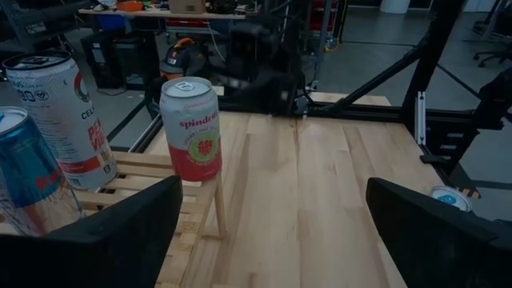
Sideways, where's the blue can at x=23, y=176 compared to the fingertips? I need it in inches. left by 8 in
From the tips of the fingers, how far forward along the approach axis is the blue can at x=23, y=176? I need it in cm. 9 cm
